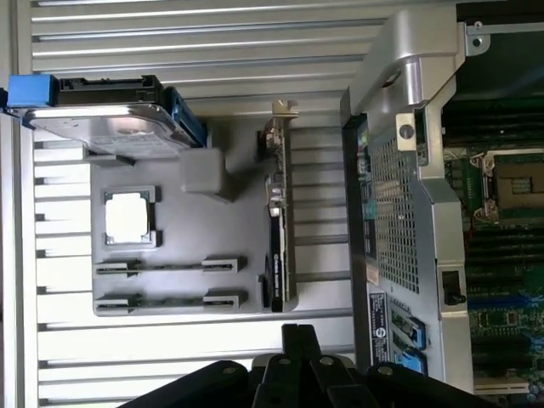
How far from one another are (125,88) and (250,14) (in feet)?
0.743

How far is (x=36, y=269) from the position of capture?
1.199ft

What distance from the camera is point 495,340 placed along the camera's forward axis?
337 mm

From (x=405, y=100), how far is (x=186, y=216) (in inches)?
9.48

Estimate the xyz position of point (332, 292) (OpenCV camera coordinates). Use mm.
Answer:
(66, 91, 359)

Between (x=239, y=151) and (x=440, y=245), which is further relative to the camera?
(x=239, y=151)

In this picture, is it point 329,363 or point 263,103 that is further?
point 263,103

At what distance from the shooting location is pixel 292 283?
1.164 ft

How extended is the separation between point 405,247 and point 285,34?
0.895 feet

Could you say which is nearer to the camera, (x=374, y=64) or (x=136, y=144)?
(x=374, y=64)

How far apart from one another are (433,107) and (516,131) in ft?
0.667

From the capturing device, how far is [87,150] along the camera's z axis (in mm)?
323

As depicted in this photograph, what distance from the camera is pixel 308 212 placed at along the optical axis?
365mm

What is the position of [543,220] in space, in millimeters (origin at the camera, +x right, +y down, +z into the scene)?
(282, 13, 343)

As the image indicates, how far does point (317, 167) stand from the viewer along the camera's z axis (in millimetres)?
367

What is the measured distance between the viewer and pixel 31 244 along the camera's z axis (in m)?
0.365

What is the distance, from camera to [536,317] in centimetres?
34.0
